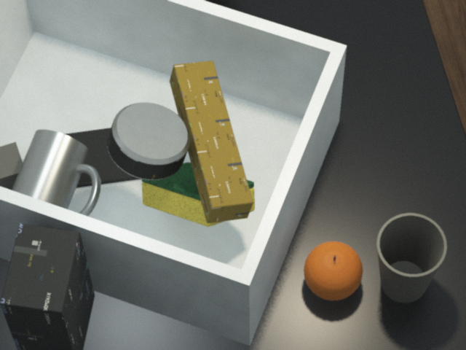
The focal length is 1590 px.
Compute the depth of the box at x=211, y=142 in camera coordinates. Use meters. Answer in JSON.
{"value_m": 1.69}
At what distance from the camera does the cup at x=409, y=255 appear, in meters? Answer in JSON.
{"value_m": 1.77}
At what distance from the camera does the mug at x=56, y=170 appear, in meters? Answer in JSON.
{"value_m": 1.75}
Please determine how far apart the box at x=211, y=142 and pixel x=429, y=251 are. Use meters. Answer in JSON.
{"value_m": 0.27}
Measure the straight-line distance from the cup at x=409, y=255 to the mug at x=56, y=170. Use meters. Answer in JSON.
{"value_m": 0.40}
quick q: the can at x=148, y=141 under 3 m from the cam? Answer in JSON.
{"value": true}
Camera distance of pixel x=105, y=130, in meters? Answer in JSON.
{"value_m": 1.86}
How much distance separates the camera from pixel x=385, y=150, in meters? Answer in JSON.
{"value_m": 1.85}
